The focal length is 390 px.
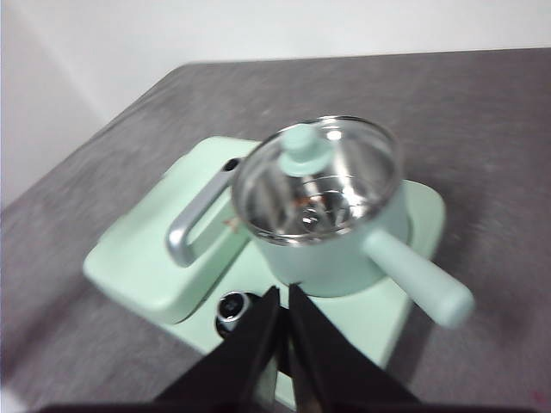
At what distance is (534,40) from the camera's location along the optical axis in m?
0.60

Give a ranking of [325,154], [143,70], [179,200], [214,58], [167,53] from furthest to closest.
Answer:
[143,70]
[167,53]
[214,58]
[179,200]
[325,154]

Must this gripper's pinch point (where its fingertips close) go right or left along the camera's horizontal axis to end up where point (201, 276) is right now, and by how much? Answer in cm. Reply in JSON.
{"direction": "left", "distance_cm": 8.3}

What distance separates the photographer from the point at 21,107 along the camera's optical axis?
124.9 cm

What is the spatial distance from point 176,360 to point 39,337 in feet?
0.73

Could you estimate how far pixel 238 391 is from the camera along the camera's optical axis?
0.07 meters

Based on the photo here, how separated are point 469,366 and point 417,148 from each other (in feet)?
0.99

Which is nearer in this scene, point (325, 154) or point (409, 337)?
point (325, 154)

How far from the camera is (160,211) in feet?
1.55

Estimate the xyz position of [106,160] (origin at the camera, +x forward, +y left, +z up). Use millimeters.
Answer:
(809, 366, 93)

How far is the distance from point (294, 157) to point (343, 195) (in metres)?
0.08

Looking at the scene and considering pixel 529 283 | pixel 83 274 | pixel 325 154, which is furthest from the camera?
pixel 83 274

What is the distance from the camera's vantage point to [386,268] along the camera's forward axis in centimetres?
29.7

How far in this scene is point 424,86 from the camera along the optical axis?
2.086 ft

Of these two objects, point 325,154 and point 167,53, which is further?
point 167,53

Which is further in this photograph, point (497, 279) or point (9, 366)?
point (9, 366)

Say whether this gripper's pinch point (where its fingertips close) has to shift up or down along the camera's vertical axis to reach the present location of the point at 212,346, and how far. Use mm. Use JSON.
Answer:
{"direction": "down", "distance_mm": 101}

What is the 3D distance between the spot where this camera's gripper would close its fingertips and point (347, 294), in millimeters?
242

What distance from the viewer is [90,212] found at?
687mm

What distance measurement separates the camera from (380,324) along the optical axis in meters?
0.33

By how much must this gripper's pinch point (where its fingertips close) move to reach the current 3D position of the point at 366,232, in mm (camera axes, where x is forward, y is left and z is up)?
(179, -64, 8)

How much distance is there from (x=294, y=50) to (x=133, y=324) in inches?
25.79

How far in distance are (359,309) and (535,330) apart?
5.99 inches

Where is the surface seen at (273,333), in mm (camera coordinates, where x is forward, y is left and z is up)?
(97, 2, -32)

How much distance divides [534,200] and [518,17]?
34.0cm

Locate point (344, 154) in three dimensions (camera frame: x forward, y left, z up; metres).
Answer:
(0.367, -0.059, 0.048)

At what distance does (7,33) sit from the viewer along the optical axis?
3.900ft
